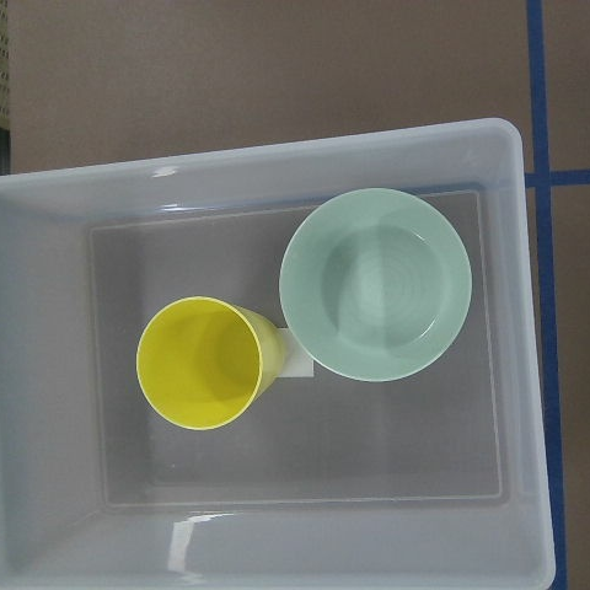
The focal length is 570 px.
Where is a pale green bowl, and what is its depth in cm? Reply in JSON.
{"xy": [376, 271], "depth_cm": 39.6}
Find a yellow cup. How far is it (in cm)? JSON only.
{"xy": [209, 355], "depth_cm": 39.8}
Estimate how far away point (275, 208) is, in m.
0.407
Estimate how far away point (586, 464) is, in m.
0.376
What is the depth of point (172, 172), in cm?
32.6
